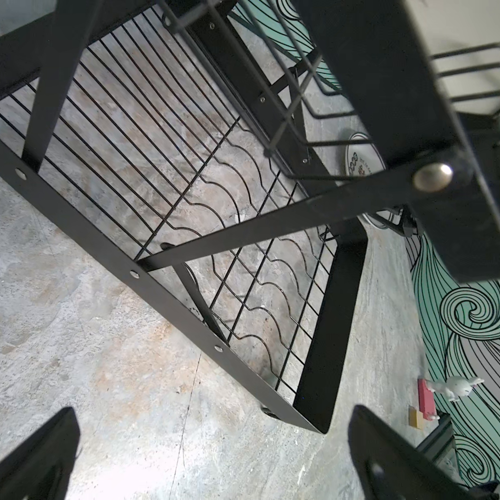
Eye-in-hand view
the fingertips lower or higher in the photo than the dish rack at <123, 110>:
lower
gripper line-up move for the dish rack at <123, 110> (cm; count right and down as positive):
(-9, -8)
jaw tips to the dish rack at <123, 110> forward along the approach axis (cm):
26
